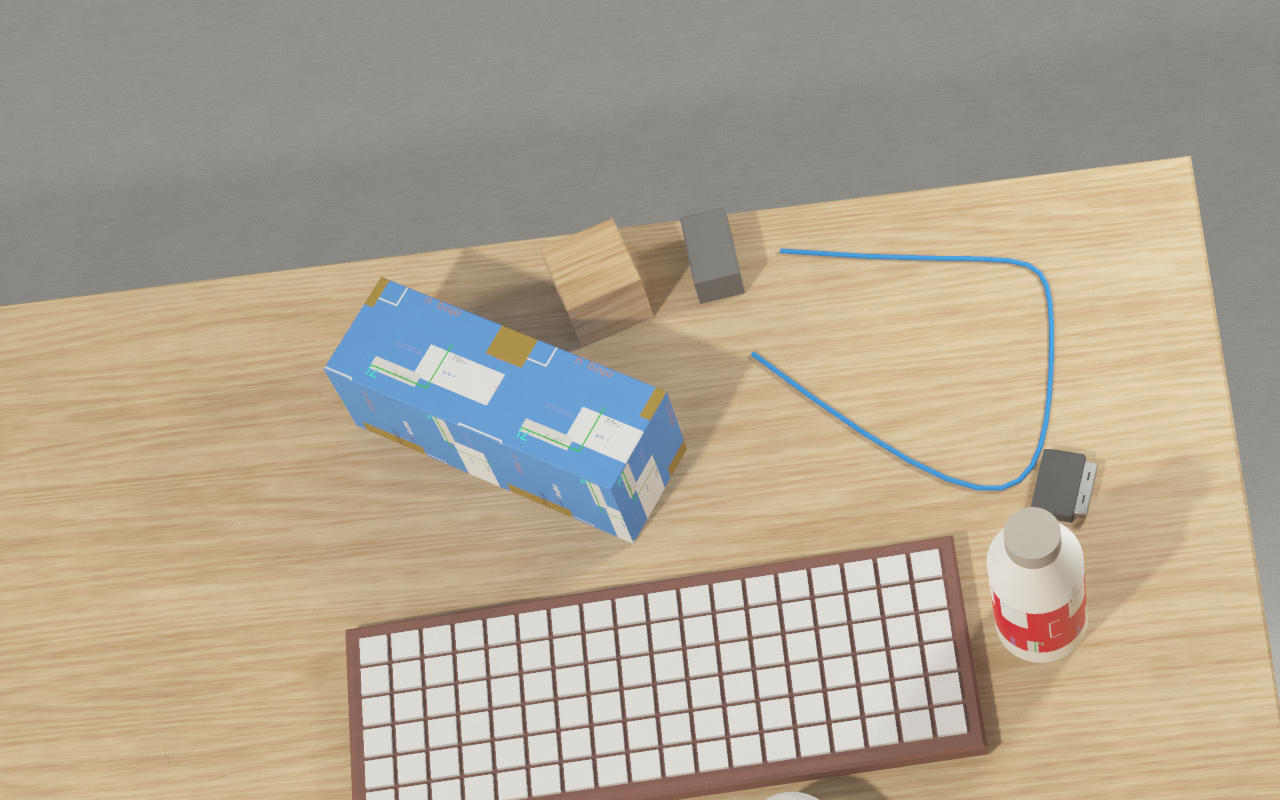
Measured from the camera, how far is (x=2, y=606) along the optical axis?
163.2 centimetres

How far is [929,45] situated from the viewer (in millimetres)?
2592

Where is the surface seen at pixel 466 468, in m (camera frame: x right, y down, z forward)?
(-0.104, 0.041, 1.612)

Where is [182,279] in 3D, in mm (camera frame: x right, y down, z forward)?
(-446, -117, 2617)

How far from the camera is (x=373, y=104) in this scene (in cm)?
267.4

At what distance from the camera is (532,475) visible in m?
1.561

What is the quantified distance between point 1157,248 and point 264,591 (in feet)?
1.879

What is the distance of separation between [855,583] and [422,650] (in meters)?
0.253

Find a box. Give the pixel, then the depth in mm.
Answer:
(508, 408), 1548 mm

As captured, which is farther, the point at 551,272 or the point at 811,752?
the point at 551,272

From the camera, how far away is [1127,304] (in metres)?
1.595

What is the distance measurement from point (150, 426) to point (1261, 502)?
3.478 ft

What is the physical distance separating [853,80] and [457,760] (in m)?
1.228

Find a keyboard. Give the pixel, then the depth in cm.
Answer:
[673, 684], 151.4 cm

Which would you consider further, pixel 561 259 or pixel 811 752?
pixel 561 259

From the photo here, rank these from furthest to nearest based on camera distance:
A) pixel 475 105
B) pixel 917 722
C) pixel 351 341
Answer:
1. pixel 475 105
2. pixel 351 341
3. pixel 917 722

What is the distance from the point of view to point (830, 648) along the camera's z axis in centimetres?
150.8

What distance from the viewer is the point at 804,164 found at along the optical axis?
2554 mm

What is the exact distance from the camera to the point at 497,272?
168.2cm
